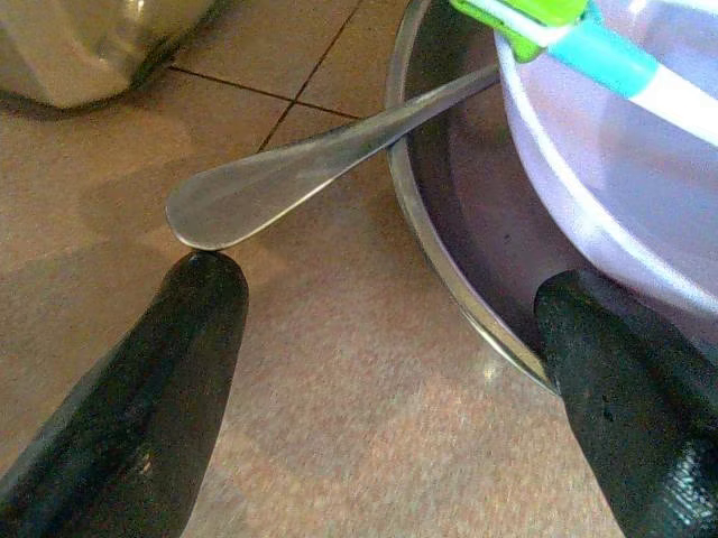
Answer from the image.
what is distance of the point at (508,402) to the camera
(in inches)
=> 4.8 in
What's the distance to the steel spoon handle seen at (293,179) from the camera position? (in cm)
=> 11.2 cm
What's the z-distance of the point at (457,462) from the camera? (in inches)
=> 4.5 in
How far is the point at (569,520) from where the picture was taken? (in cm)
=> 10.8 cm
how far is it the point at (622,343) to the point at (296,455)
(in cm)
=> 7.9 cm
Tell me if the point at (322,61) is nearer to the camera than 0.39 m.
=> Yep
